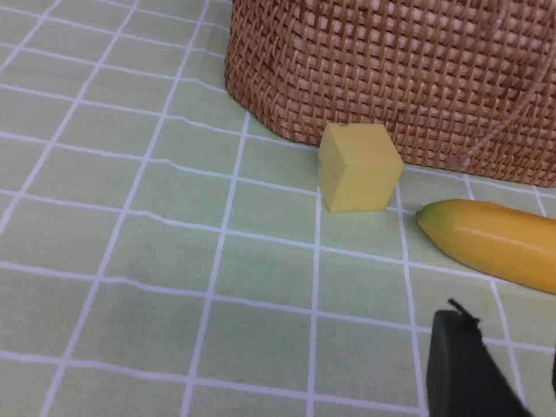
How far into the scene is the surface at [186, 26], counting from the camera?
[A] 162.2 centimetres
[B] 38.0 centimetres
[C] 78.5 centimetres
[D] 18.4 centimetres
B
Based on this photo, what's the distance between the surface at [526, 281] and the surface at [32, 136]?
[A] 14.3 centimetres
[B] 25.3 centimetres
B
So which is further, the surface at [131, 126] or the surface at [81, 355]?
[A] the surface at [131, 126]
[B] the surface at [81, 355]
A
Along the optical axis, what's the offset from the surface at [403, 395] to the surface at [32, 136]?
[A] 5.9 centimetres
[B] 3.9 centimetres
A
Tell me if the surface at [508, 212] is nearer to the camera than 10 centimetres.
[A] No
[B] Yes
A
